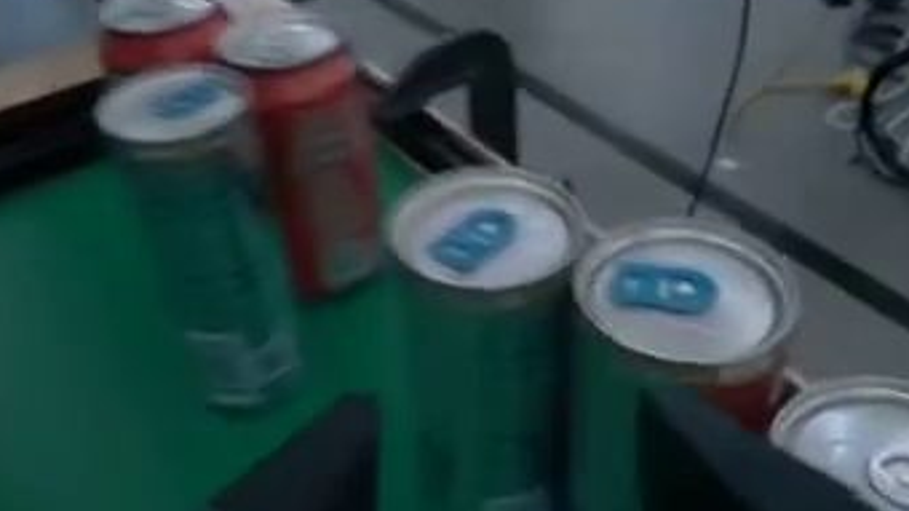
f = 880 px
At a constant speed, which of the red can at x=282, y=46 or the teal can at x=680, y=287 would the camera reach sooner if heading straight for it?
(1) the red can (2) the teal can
(2) the teal can
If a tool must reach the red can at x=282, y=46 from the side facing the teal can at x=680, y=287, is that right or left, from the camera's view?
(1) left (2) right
(2) right
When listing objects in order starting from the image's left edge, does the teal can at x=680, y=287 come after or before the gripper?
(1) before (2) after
(2) after
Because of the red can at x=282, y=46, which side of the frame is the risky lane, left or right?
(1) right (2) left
(2) left
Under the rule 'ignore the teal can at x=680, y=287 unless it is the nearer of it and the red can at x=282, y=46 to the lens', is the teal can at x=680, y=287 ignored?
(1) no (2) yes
(1) no
